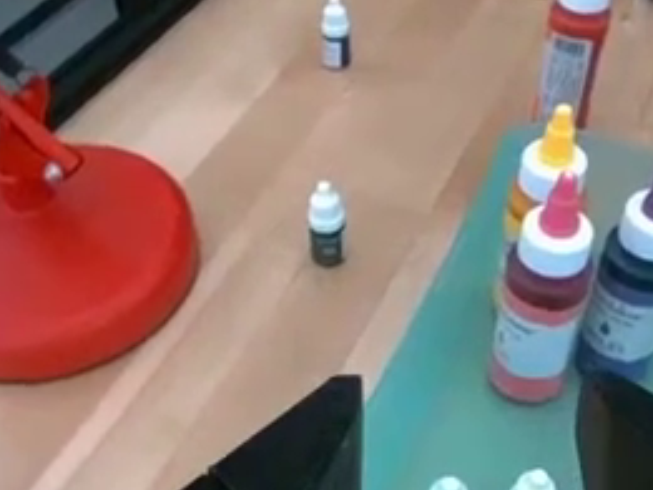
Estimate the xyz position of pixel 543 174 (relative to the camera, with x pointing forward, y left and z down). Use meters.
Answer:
(0.328, -0.089, -0.029)

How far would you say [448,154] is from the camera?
49.4 cm

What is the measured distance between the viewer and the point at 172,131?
0.520 metres

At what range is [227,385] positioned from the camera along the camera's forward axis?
38.0 centimetres

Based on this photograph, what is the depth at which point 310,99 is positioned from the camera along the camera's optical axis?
0.539m

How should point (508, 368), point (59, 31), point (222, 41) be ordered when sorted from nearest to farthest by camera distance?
point (508, 368)
point (222, 41)
point (59, 31)

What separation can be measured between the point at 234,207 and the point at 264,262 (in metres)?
0.049

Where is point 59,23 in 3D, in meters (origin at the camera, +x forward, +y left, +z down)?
(2.369, 0.744, -0.618)

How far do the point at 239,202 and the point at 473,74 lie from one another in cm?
19.4

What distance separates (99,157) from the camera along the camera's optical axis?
0.461 meters

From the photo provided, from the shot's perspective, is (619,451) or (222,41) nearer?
(619,451)

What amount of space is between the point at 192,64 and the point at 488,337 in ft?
0.999

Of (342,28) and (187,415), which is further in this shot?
(342,28)

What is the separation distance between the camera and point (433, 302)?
1.334ft

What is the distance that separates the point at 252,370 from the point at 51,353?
0.090 m

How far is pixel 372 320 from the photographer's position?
1.326 feet

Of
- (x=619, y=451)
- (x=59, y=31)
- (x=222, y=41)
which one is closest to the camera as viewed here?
(x=619, y=451)

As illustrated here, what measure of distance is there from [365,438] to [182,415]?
8.4 centimetres

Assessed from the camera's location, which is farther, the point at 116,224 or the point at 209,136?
the point at 209,136

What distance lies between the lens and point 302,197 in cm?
47.2

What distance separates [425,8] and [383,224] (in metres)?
0.242

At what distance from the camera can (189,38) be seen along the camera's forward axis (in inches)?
23.54

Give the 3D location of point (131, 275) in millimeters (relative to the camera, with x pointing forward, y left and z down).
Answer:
(397, 92, 15)
